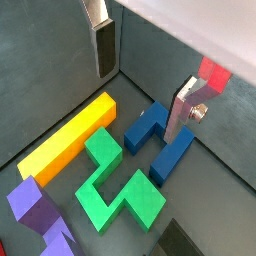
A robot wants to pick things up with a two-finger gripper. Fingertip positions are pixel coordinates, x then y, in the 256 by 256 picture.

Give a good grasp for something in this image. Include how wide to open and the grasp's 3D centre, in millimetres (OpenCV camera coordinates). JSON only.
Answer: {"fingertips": [[83, 223], [106, 195]], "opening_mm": 50, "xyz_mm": [-51, 102, 264]}

